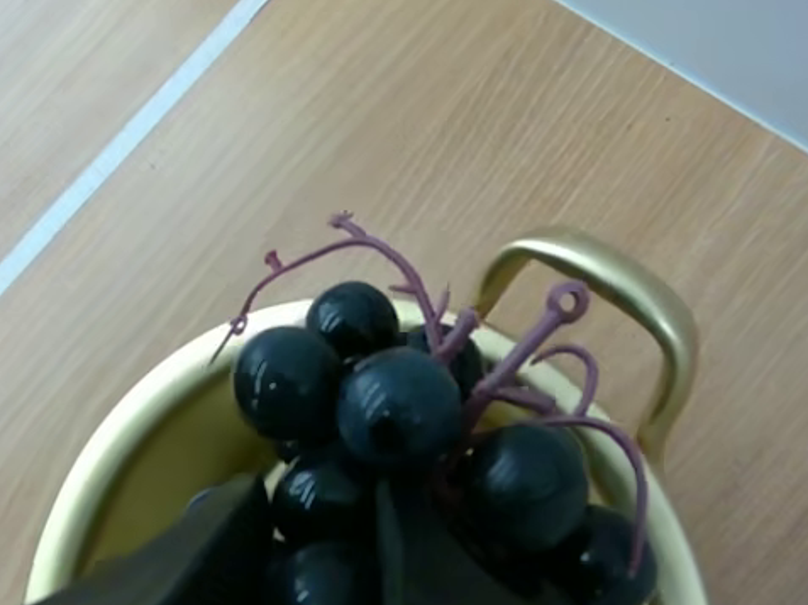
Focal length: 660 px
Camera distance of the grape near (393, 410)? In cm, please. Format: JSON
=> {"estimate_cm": 10.8}
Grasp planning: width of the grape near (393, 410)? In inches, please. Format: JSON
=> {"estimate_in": 0.8}
